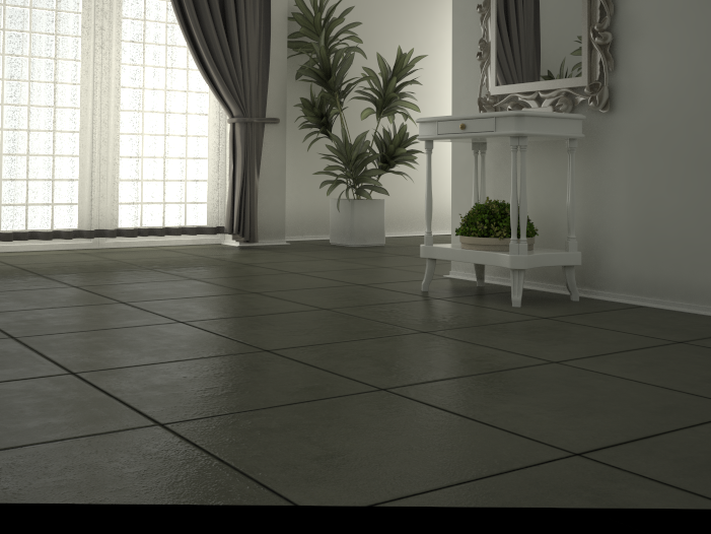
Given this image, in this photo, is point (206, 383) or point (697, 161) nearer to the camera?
point (206, 383)

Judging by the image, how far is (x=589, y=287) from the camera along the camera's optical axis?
4058mm

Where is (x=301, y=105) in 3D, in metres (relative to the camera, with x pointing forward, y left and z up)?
(6.99, 0.43, 1.27)

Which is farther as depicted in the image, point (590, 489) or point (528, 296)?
point (528, 296)

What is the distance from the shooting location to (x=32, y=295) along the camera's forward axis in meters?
3.91

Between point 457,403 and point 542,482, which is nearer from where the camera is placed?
point 542,482

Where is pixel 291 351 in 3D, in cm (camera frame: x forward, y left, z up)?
(274, 19, -25)

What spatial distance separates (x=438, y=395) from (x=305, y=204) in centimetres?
530

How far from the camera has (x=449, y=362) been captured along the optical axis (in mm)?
2610

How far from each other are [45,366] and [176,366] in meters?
0.36

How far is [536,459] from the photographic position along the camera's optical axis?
1745 mm

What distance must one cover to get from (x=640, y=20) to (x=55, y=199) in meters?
3.94

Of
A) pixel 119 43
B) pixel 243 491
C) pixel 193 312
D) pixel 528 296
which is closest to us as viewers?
pixel 243 491

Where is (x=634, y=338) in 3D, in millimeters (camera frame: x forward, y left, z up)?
(3031, -921, -232)

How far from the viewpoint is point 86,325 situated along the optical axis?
317 cm

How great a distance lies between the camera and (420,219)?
8148 millimetres

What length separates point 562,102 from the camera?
158 inches

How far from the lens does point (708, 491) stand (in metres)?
1.58

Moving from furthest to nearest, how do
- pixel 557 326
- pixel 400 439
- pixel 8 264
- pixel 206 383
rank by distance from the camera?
pixel 8 264 → pixel 557 326 → pixel 206 383 → pixel 400 439

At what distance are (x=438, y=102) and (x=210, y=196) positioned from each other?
2.67 m

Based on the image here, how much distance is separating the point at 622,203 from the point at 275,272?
194 centimetres

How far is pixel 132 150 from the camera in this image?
20.1 feet

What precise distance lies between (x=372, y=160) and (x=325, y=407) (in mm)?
4659
